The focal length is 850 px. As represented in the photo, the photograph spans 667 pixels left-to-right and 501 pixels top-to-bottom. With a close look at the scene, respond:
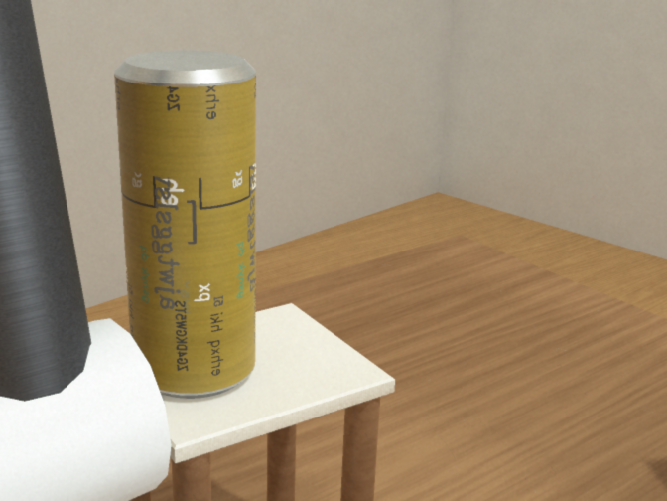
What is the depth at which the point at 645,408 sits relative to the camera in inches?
24.12

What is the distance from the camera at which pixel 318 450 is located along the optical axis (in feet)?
1.798

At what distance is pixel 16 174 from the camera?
9.18 inches

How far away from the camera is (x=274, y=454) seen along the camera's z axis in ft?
1.473

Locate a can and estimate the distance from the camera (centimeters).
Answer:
(190, 216), 31.5 centimeters

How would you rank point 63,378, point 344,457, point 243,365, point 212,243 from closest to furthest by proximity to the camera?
point 63,378 → point 212,243 → point 243,365 → point 344,457

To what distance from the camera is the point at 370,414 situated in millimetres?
372

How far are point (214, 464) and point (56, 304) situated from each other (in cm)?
30.8

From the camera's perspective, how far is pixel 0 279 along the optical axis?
0.234 m

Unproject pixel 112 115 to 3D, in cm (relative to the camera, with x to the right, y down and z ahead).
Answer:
(-67.6, -41.1, 258.7)

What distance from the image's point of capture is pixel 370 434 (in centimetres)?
37.6

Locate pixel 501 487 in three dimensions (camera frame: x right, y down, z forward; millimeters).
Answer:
(102, 144, 521)

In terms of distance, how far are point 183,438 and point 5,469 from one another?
97 millimetres

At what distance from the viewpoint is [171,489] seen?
50.6 centimetres

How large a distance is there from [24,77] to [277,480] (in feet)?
0.931

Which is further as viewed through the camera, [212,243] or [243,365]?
[243,365]

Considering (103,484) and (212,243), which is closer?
(103,484)

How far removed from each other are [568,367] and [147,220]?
1.436 ft
